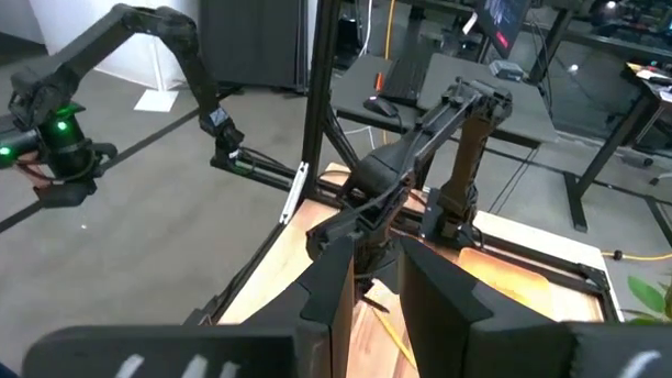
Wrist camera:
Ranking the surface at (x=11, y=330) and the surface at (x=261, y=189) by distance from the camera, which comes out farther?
The surface at (x=261, y=189)
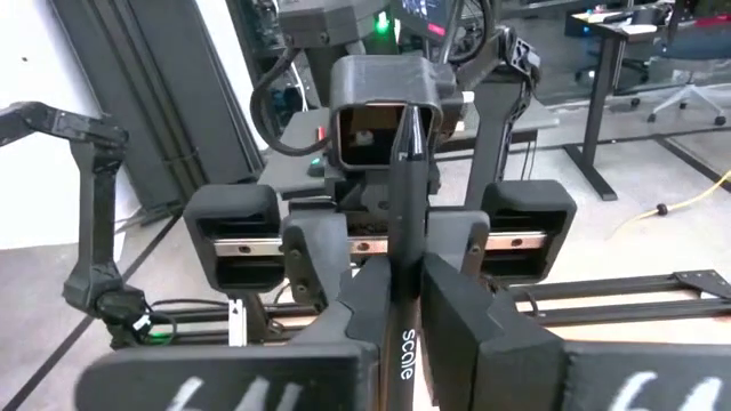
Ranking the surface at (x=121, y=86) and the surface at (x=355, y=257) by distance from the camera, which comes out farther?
The surface at (x=121, y=86)
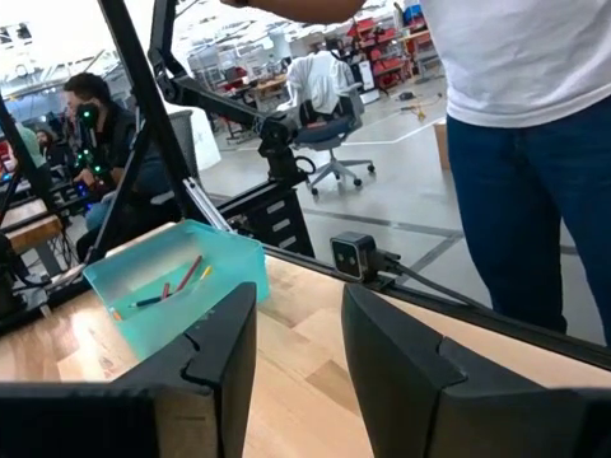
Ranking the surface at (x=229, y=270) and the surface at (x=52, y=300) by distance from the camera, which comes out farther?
The surface at (x=52, y=300)
